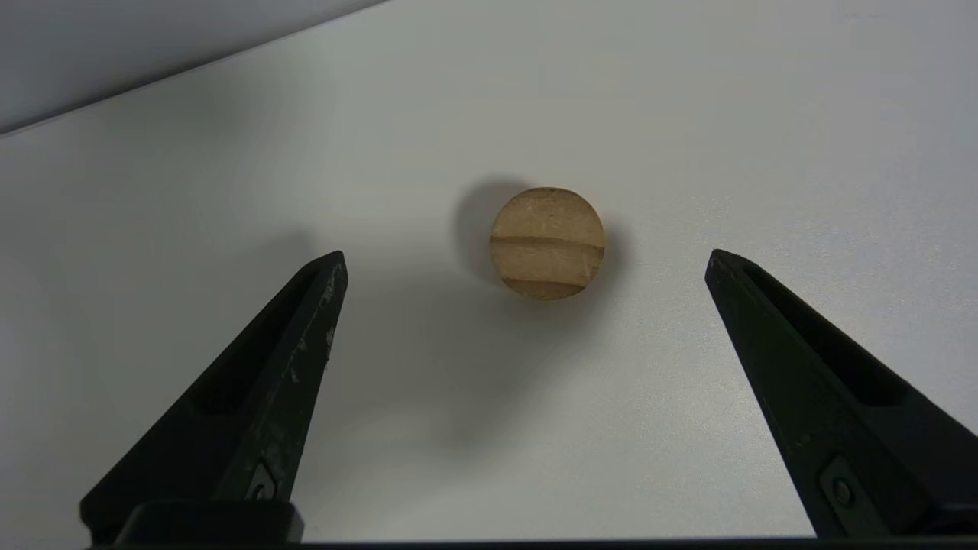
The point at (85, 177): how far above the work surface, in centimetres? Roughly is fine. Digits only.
0
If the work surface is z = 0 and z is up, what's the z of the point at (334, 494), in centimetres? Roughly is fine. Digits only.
0
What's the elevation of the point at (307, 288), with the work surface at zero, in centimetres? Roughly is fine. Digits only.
6
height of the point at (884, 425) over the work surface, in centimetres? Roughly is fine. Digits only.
9
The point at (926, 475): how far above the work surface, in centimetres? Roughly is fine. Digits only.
10
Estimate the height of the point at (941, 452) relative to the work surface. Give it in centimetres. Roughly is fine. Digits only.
10
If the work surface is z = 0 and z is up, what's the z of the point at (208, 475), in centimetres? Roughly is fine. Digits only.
10
